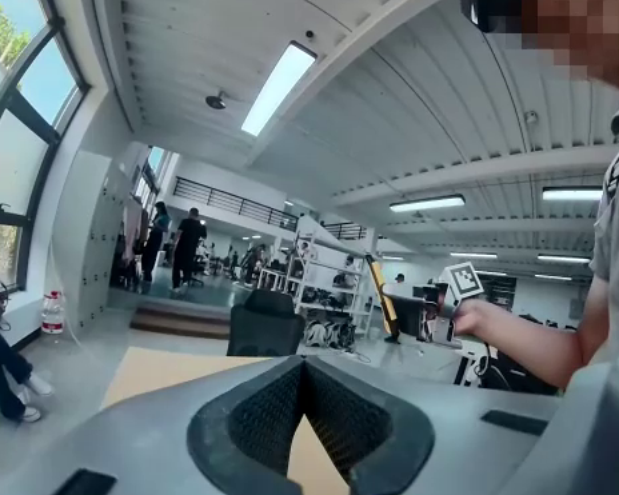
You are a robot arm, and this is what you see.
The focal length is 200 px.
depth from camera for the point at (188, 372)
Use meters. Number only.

0.541

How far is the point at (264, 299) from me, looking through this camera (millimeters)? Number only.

1263

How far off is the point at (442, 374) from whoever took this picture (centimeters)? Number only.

238.0

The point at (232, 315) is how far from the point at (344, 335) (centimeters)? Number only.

247.3

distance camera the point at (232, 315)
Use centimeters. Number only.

116.2

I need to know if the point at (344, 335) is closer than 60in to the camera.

No

